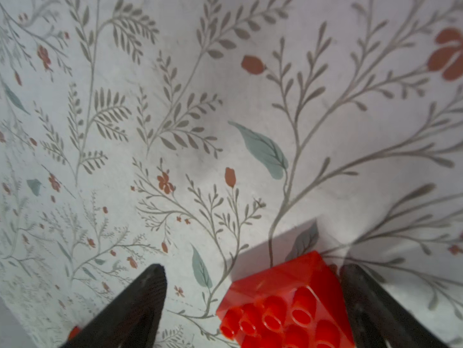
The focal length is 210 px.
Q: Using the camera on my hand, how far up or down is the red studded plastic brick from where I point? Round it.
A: down: 1 cm
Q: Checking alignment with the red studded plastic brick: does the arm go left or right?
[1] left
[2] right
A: 2
